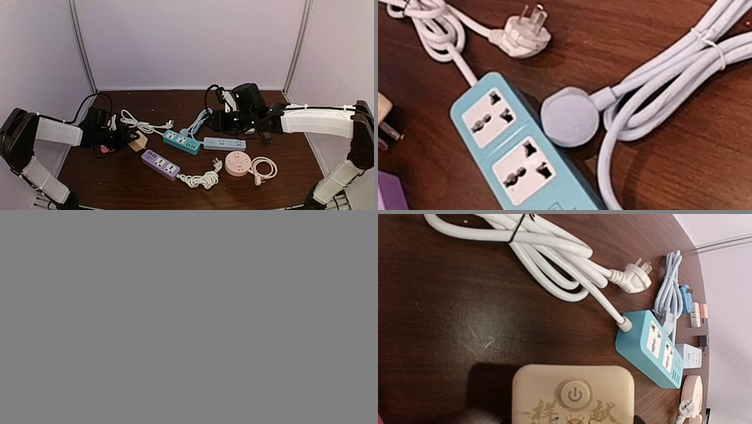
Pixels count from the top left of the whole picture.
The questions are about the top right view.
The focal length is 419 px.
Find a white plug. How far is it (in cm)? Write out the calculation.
Position in the image: (570, 117)
Endpoints: (577, 87), (577, 145)
Size in the image = 145 − 87 = 58 px
True size ≈ 3.7 cm
Depth = focal length × true size ÷ size in the image = 419 × 3.7 ÷ 58 = 26.7 cm
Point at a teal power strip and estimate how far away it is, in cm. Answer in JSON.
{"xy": [536, 179], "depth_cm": 25.3}
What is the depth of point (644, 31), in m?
0.290
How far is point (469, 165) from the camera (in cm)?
31.9
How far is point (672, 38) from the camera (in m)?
0.276
